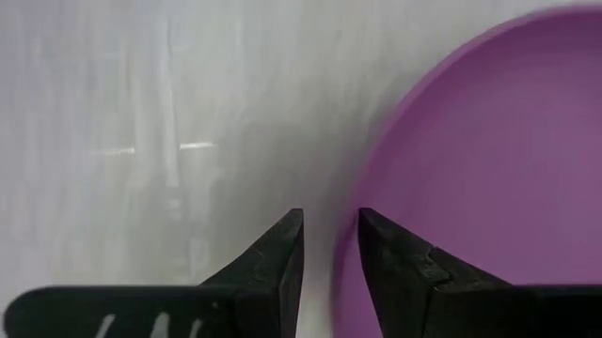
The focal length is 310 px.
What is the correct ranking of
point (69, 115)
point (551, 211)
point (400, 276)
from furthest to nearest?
point (551, 211)
point (69, 115)
point (400, 276)

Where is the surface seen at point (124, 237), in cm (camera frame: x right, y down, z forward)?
(-6.4, 2.3, 10.9)

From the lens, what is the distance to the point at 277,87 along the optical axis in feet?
0.382

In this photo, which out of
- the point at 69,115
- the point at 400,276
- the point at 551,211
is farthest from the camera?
the point at 551,211

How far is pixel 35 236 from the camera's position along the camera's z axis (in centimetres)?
10.3

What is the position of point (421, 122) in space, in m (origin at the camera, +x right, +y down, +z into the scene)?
(0.045, -0.019, 0.115)

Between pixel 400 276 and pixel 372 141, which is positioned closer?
pixel 400 276

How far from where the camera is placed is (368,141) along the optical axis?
12.3cm

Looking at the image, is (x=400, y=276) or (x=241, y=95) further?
(x=241, y=95)

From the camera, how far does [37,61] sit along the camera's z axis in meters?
0.103

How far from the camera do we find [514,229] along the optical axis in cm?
12.8

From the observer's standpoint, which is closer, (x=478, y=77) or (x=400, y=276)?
(x=400, y=276)

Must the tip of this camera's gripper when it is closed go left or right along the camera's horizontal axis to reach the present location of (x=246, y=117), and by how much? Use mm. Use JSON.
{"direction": "left", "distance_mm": 31}

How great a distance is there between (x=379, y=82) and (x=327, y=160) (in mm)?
38

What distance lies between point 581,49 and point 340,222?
117 mm

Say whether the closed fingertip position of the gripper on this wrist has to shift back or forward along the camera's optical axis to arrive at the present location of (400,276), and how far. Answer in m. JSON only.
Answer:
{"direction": "back", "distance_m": 0.042}

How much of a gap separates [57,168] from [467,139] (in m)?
0.151

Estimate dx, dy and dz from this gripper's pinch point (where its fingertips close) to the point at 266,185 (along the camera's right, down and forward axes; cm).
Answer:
(-2.4, -1.4, 0.7)

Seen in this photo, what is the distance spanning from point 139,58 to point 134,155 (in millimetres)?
35

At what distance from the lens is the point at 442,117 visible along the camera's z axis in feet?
0.380

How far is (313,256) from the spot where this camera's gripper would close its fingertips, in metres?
0.019

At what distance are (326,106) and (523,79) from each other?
78mm

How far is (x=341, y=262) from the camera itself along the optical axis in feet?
0.371

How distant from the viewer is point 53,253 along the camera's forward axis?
10.4 cm

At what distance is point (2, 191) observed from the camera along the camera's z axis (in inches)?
3.99

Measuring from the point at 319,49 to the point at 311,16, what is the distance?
0.043 feet

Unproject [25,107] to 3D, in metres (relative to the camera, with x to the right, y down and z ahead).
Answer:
(-0.094, -0.022, 0.103)
